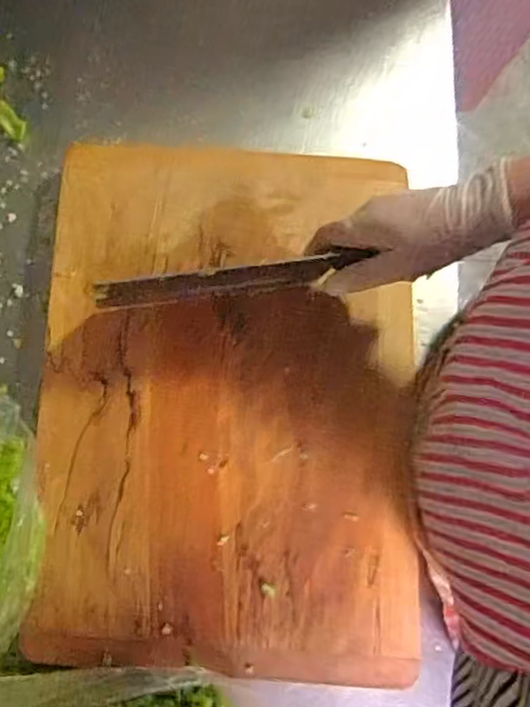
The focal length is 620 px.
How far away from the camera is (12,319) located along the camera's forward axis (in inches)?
22.97

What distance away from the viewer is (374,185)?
2.124 ft

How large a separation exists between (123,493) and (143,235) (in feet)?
0.811

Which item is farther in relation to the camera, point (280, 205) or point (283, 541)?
point (280, 205)

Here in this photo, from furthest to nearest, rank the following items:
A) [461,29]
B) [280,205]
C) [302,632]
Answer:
[461,29]
[280,205]
[302,632]

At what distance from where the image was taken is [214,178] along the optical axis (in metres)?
0.631

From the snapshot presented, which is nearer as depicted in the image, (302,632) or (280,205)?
(302,632)

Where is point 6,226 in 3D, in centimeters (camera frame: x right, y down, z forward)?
(-26.9, -12.9, 61.0)

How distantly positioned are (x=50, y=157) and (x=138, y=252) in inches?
6.22

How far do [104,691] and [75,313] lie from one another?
12.80 inches

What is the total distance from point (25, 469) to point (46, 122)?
375 millimetres

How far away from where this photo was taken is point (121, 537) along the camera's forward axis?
52.8cm

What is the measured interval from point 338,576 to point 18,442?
0.301 meters

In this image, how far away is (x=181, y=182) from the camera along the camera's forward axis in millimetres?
622

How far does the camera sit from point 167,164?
0.623m

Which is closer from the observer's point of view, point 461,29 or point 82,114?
point 82,114

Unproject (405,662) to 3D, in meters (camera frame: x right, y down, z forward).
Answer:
(0.110, 0.258, 0.527)

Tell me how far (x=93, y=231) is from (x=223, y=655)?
15.85 inches

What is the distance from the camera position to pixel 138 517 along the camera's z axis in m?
0.540

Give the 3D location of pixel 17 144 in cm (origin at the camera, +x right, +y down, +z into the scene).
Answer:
(-26.4, -21.8, 63.1)

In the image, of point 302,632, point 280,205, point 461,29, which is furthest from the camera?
point 461,29

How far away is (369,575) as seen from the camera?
1.804ft

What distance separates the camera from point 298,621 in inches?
20.86
